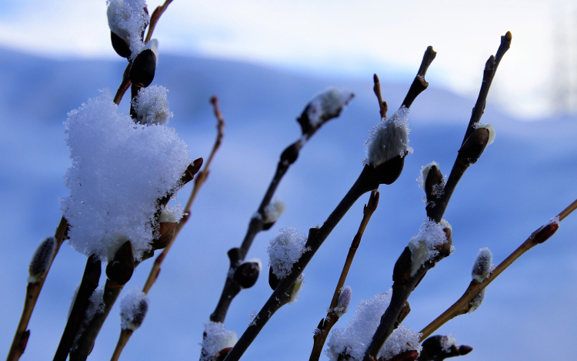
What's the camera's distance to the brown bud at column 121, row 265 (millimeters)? 106 millimeters.
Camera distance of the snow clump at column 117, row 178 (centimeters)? 11.9 centimeters.
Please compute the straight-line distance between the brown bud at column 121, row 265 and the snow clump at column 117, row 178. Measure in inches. 1.0 inches.
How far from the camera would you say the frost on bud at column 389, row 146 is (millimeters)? 113 millimeters.
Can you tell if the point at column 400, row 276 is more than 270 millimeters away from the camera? No.
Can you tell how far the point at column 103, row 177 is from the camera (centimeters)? 11.8 centimeters.
